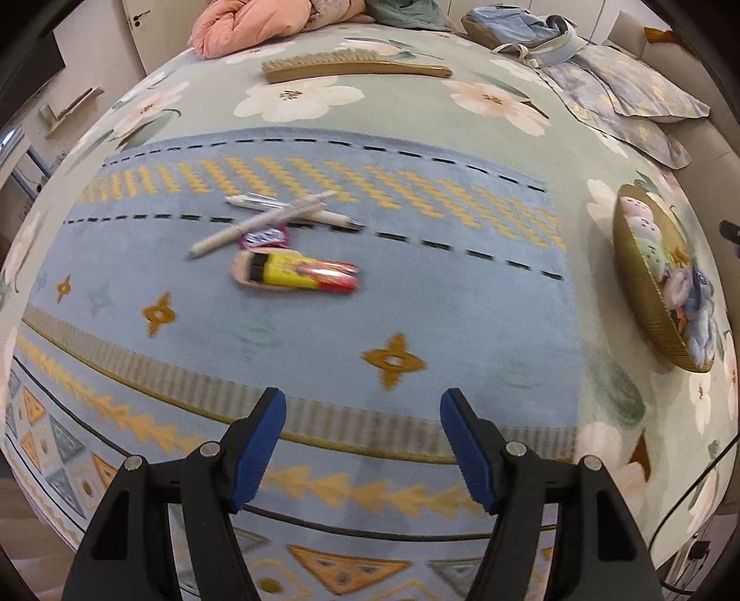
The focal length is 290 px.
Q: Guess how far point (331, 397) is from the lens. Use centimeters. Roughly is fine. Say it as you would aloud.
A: Nineteen centimetres
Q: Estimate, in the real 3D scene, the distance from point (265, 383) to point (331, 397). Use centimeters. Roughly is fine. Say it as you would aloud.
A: Five centimetres
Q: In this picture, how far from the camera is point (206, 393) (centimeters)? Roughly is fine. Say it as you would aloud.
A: Eighteen centimetres
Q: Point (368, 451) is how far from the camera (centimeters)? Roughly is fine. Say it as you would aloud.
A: Seventeen centimetres
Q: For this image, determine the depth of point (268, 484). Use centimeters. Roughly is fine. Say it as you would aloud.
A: Sixteen centimetres
